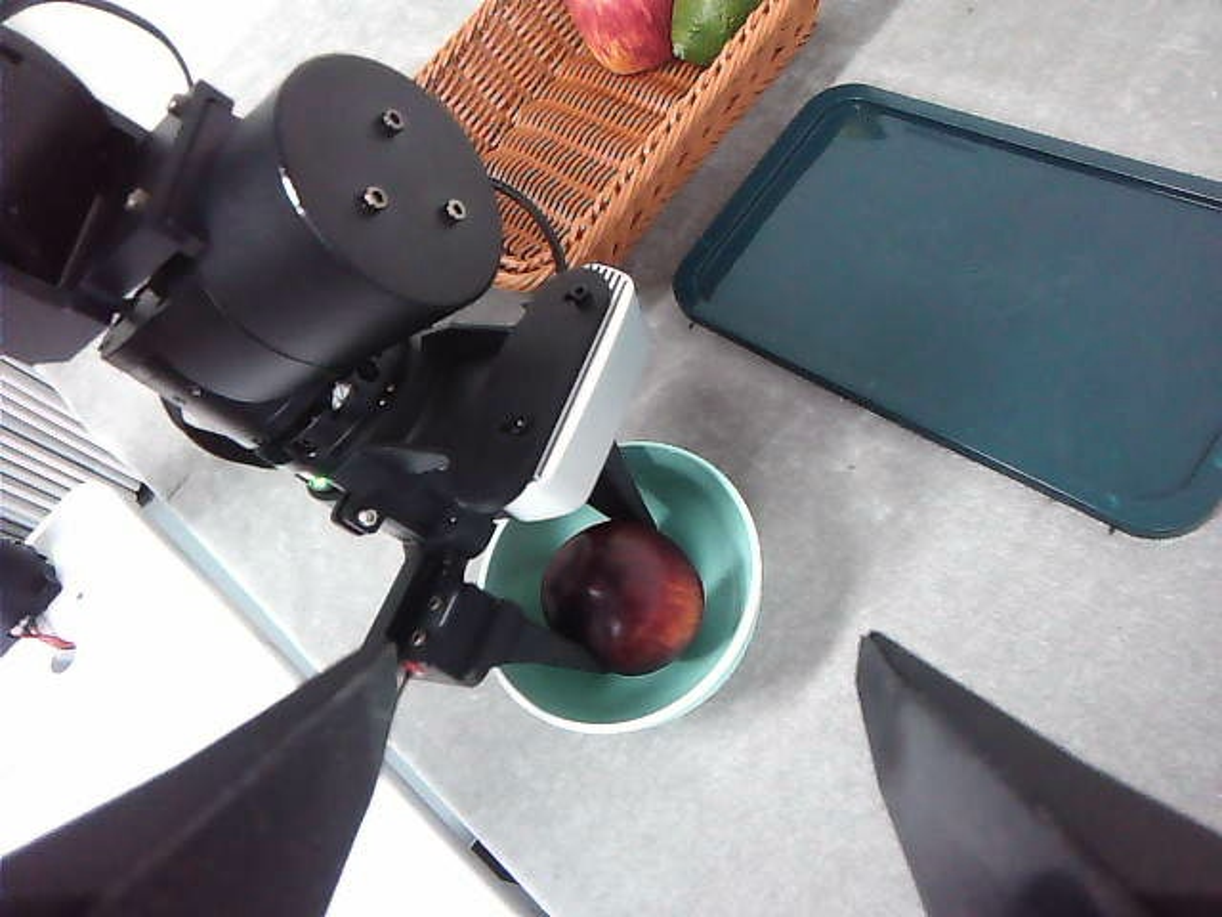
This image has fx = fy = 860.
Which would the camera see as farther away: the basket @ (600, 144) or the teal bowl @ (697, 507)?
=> basket
